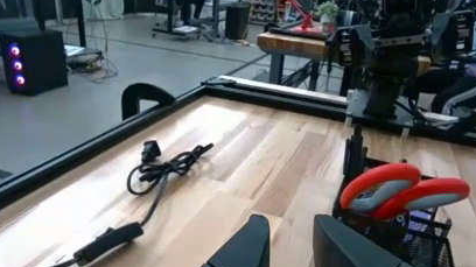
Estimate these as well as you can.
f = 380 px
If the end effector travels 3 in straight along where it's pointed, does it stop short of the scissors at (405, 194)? yes
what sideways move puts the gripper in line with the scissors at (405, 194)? right by 8 cm
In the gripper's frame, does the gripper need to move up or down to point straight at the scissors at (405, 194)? down
